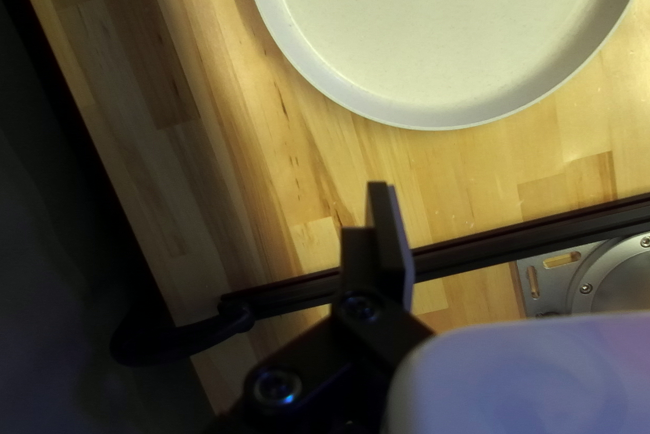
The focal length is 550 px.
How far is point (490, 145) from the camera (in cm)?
39.6
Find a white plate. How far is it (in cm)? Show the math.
Position in the image: (438, 14)
Edges: (265, 22), (617, 22)
Span in the image = 617 - 265 = 352 px
Real span: about 22.5 cm
Depth = focal length * real span / span in the image = 550 * 22.5 / 352 = 35.2 cm
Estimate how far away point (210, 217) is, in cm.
42.3
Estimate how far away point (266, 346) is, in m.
0.464
